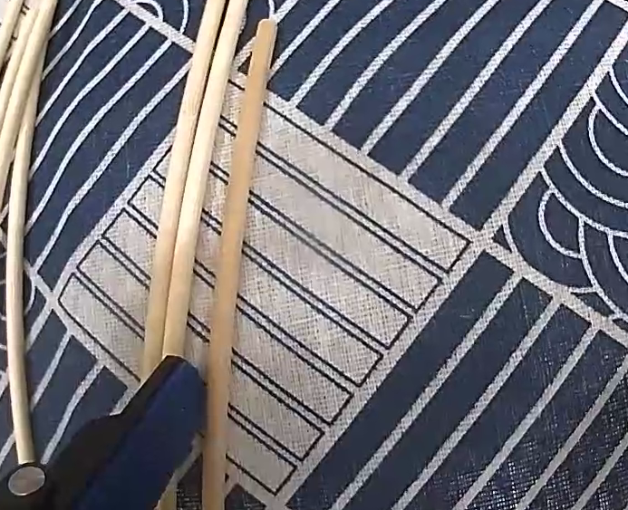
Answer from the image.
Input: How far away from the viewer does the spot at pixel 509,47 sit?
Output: Around 4.8 in.
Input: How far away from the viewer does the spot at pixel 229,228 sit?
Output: Around 5.1 in.
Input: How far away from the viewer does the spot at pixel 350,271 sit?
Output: Around 4.8 in.
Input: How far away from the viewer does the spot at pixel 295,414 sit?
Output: Around 4.7 in.
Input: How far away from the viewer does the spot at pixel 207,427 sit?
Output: Around 4.8 in.
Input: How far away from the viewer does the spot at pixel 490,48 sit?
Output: Around 4.9 in.
